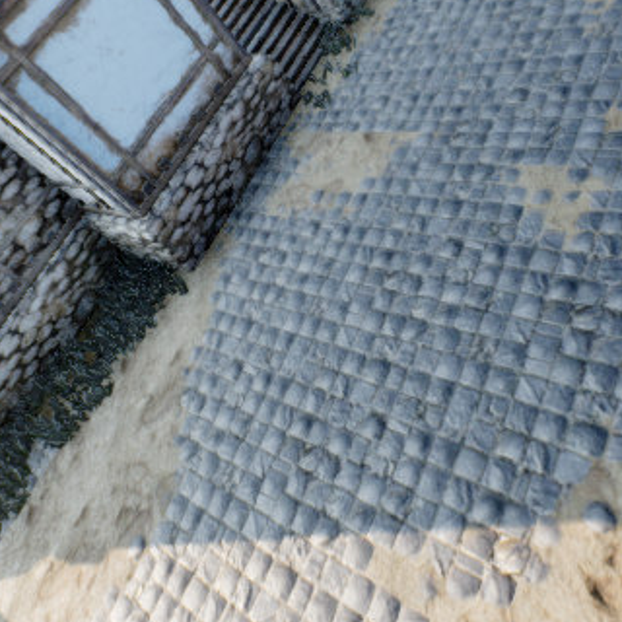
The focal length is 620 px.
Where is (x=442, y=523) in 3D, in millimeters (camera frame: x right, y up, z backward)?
(1033, -1628, -5351)

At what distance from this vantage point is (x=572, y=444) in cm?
510

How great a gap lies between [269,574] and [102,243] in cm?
550

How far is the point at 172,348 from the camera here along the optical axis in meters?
8.14

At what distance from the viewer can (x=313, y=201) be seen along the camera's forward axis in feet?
26.7

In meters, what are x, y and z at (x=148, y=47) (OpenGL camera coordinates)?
(-2.16, 3.49, -7.70)

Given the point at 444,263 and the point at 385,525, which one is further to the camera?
the point at 444,263

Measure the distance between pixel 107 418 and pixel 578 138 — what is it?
6453 mm

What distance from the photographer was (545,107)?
22.4ft

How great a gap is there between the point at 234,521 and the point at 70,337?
438cm

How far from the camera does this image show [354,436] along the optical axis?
6140 millimetres

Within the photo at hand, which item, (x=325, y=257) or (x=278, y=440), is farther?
(x=325, y=257)

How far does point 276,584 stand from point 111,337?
14.4ft

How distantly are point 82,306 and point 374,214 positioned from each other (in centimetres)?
472

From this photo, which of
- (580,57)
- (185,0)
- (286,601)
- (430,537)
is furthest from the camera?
(185,0)

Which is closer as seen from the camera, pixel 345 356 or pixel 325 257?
pixel 345 356

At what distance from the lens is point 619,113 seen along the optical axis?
247 inches

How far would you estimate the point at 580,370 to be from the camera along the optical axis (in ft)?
17.4

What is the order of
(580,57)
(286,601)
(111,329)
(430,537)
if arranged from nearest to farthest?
1. (430,537)
2. (286,601)
3. (580,57)
4. (111,329)

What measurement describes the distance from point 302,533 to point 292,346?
193cm

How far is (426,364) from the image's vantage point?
6.09 meters

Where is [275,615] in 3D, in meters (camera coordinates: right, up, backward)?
(-0.31, -2.47, -5.74)

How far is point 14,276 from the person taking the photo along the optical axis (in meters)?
8.66
